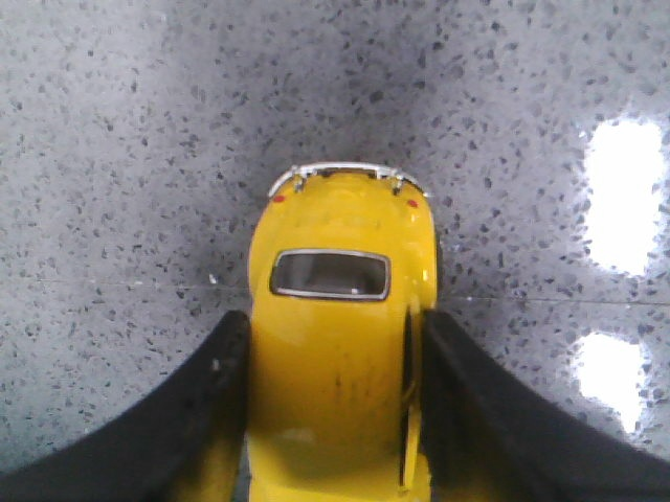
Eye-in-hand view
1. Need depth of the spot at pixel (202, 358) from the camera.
around 9.0 centimeters
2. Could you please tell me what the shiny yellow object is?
It is a toy car.
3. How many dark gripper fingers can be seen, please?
Two fingers
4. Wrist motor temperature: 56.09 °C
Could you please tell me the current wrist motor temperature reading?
56.09 °C
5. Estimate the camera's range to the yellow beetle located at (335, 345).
around 9.5 centimeters
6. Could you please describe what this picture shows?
A yellow toy car sits between the dark fingers of a gripper, above a speckled grey surface with bright reflections on the right.
